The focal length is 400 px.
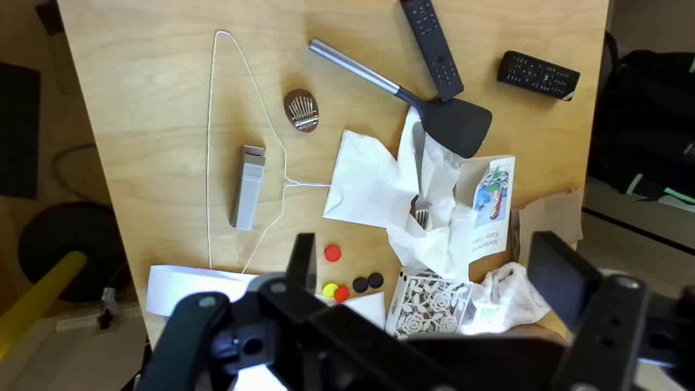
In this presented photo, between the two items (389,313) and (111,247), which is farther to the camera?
(111,247)

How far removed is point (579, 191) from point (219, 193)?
725mm

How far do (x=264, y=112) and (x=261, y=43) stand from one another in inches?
4.02

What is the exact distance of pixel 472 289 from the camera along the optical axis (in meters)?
0.810

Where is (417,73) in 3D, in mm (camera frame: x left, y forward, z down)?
(-115, 685, -215)

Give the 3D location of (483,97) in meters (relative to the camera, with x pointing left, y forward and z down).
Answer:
(-0.245, 0.734, -0.186)

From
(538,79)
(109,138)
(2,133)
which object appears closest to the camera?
(109,138)

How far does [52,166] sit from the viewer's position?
1231mm

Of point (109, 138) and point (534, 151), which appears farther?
point (534, 151)

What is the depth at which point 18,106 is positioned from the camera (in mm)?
1147

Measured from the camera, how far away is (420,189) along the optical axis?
2.432ft

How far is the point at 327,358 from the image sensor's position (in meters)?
0.090

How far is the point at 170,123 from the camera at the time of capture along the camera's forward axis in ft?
1.990

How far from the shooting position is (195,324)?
0.098m

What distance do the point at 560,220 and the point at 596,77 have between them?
295 mm

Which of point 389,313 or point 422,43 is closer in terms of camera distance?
point 422,43

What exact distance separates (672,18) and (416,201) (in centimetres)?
141.0

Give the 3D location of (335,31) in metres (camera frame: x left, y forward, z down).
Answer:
(0.024, 0.629, -0.263)

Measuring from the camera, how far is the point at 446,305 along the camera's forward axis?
0.807 meters

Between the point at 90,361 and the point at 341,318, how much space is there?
1415 millimetres

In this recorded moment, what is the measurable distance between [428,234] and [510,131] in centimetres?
26.2

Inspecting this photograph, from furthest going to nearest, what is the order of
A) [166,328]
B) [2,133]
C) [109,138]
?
1. [2,133]
2. [109,138]
3. [166,328]

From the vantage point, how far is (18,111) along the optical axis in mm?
1151
